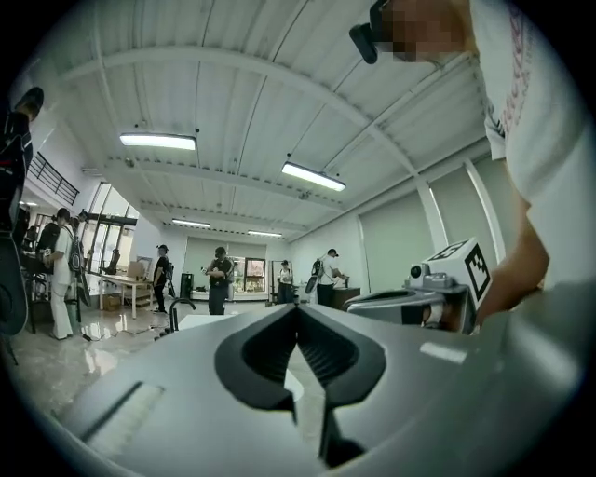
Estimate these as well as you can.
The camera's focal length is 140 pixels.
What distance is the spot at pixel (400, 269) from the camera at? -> 2.46m
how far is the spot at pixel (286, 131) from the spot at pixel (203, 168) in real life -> 1.59m
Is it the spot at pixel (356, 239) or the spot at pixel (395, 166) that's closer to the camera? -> the spot at pixel (395, 166)
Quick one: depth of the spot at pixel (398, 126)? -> 1.35m
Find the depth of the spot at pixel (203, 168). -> 2.07m
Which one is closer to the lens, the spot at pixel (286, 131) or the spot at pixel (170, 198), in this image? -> the spot at pixel (286, 131)
